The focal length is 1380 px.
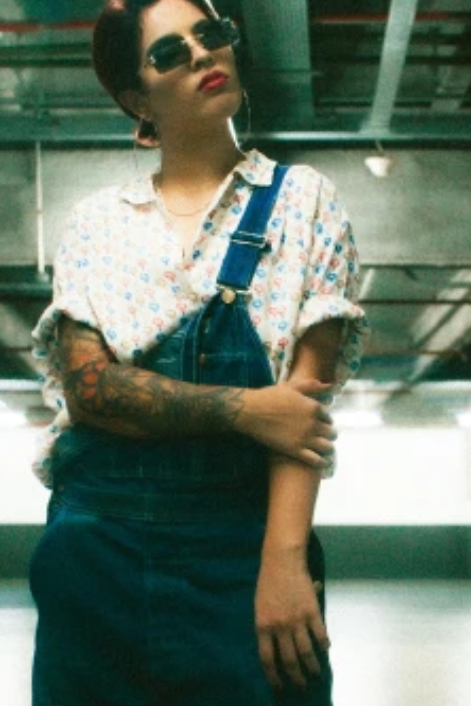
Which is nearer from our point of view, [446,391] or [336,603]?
[336,603]

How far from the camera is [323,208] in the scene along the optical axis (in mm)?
1864

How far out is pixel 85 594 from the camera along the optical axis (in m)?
1.75

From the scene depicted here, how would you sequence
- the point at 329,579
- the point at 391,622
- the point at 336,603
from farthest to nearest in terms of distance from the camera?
the point at 329,579
the point at 336,603
the point at 391,622

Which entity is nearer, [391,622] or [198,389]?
[198,389]

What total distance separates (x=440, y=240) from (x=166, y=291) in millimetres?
7397

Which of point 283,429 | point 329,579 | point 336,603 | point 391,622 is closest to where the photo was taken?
point 283,429

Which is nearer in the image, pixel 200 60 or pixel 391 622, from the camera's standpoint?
pixel 200 60

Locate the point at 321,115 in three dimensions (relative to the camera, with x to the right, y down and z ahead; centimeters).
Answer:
(54, -148, 883)

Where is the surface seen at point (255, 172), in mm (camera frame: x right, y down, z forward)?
(27, -243, 1900)

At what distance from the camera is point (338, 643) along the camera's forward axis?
10286 mm

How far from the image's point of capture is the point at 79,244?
1925 mm

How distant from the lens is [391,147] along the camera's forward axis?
9069mm

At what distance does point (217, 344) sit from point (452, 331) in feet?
52.4

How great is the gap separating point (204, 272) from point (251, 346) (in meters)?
0.12

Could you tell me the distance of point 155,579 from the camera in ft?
5.65

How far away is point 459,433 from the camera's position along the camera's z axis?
2534 centimetres

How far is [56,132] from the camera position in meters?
8.61

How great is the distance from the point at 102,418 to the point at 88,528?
0.47 feet

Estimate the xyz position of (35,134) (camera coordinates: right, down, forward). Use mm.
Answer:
(-1233, -1335, 8596)

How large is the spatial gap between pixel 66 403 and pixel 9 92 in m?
7.22

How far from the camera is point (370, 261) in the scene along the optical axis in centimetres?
896

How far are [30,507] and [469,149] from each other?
17772mm
